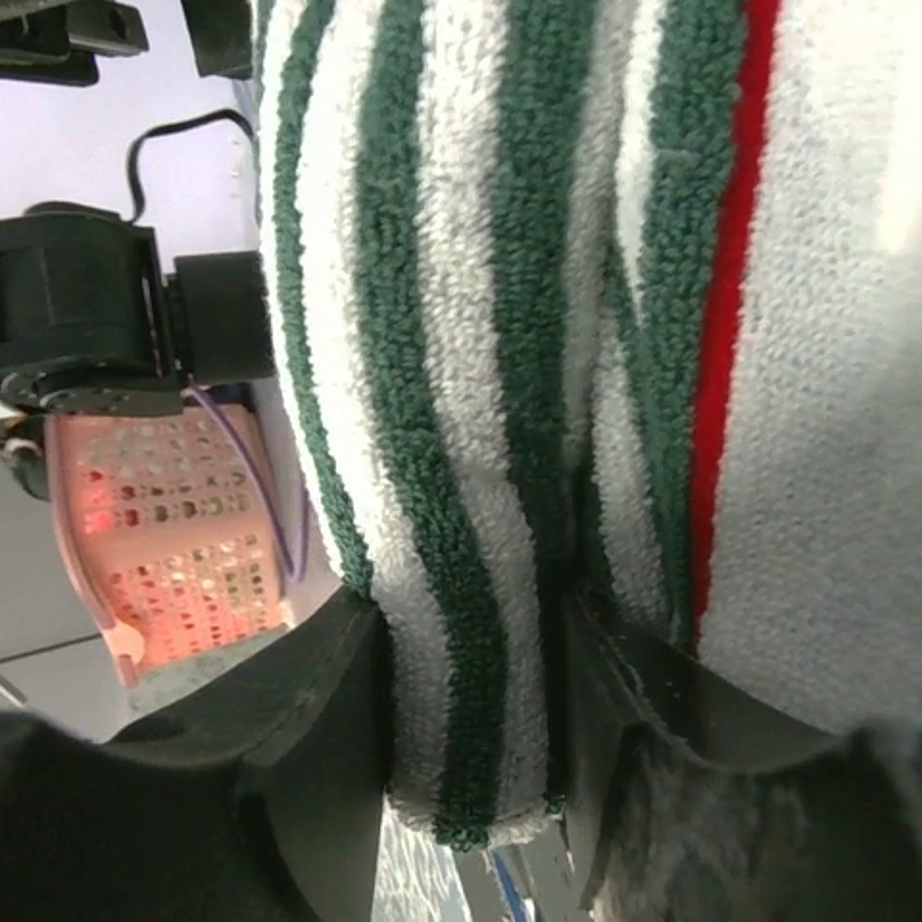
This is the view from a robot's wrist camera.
> distance camera the striped towel seen at (498, 152)
Use a full sentence.
The distance from the camera to the striped towel seen at (498, 152) is 93mm.
